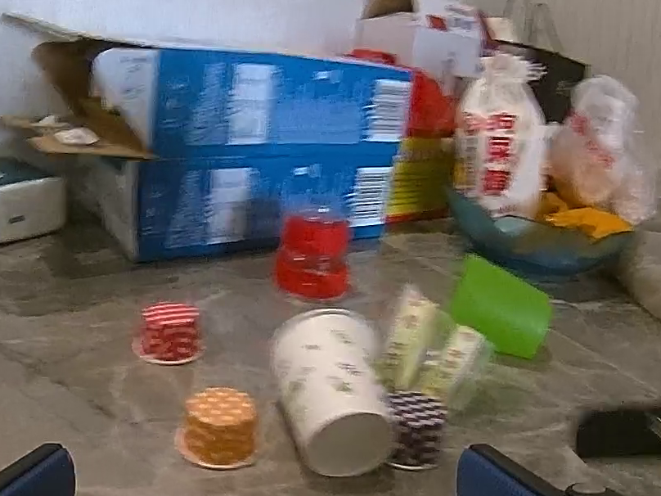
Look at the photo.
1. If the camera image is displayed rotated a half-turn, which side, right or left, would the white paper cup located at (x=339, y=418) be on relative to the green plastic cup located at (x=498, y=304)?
right
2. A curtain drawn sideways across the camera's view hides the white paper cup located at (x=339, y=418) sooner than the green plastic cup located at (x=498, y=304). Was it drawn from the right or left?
left
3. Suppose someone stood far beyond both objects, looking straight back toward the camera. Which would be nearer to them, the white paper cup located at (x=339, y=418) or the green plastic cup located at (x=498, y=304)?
the green plastic cup
